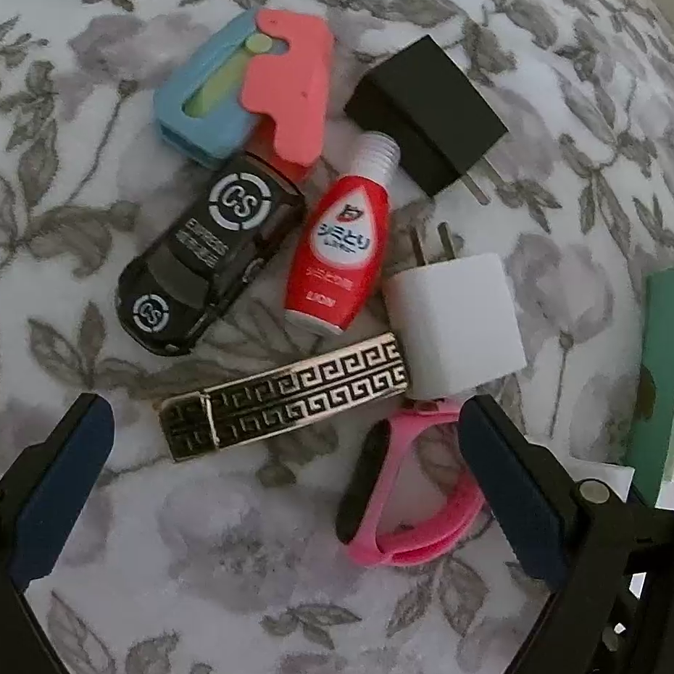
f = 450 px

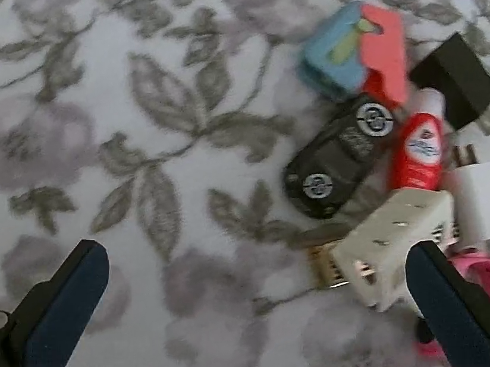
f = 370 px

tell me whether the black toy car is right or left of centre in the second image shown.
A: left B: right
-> B
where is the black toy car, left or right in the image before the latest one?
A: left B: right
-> A
